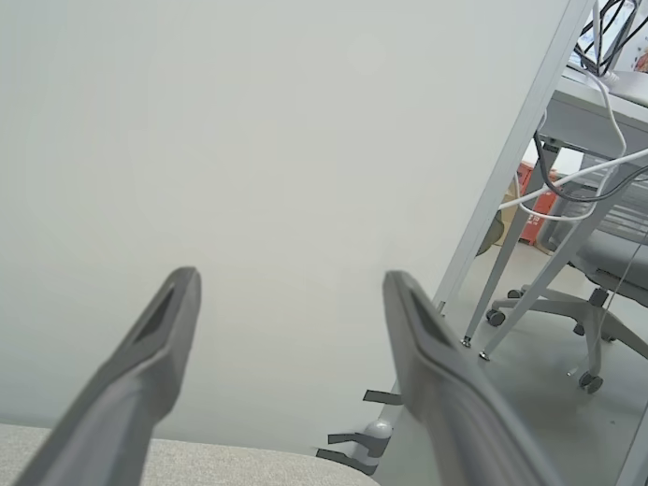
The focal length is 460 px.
- Say how far the office chair at (x=622, y=269) is from the point at (x=342, y=101).
- 46.6 in
- I need to know if the point at (x=269, y=89) is closer than 8 in to the camera.
- no
- Tell me the distance between the camera and the office chair at (x=622, y=269).
- 52.9 in
- Camera distance of the point at (x=286, y=97)?
- 19.0 in
- I wonder if the point at (x=465, y=396) is further away from the camera than the point at (x=342, y=101).
- no
- camera to the point at (x=273, y=156) distance pls
- 19.9 in
- I'd like the distance from the camera to the point at (x=524, y=142).
- 22.0 in
- How far would I have to move to get from the point at (x=524, y=142) to the point at (x=273, y=156) in a straight line?
- 11.6 in
